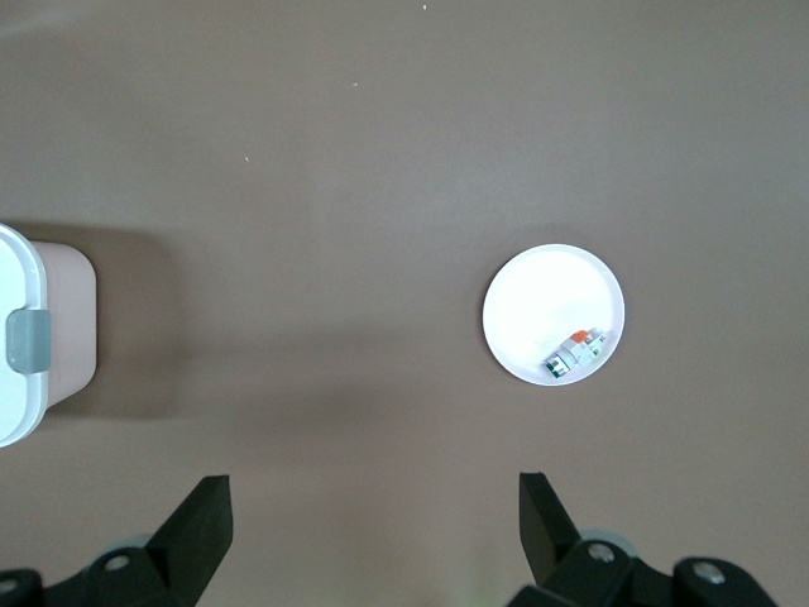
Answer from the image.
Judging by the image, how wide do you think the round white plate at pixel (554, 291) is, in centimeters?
18.3 cm.

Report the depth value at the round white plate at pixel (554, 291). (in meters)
0.641 m.

